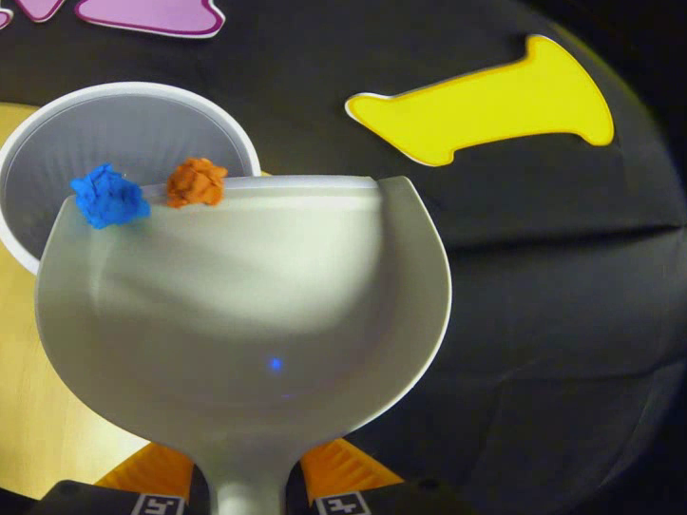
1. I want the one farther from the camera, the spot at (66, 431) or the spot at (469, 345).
spot at (469, 345)
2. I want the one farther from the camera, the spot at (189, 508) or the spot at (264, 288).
spot at (264, 288)
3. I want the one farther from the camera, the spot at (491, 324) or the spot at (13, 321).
spot at (491, 324)
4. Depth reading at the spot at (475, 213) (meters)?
0.505
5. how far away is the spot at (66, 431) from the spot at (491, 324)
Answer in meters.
0.819
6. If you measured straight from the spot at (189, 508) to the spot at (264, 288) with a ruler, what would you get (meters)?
0.131
